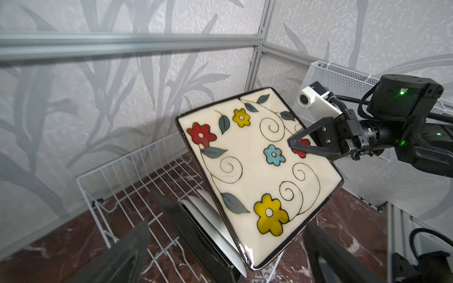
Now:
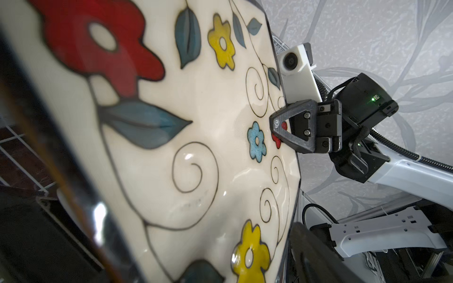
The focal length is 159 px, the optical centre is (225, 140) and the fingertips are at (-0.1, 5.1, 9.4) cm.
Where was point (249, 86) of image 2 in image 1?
[263, 128]
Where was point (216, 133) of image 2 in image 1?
[240, 153]
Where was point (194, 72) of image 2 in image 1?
[227, 134]
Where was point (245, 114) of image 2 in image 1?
[260, 142]
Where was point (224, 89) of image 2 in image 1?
[244, 135]
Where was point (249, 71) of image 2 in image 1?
[262, 121]
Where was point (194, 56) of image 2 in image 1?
[227, 128]
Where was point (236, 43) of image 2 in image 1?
[250, 113]
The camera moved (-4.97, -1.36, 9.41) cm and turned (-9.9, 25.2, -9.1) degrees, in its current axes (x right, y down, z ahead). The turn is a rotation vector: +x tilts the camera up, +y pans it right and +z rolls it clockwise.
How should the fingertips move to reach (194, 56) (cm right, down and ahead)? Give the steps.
Same point in image 1: (227, 128)
Lens distortion: small, but non-square pixels can throw off triangulation
Estimated depth ≈ 8.0 cm
Right of the camera ≈ -1.6 cm
Down from the camera ≈ -3.9 cm
From the fingertips = (right, down, depth) − fingertips = (-1.6, -3.9, 8.0) − (-0.1, 5.1, 9.4) = (-1.5, -9.0, -1.4) cm
Between the fingers? no
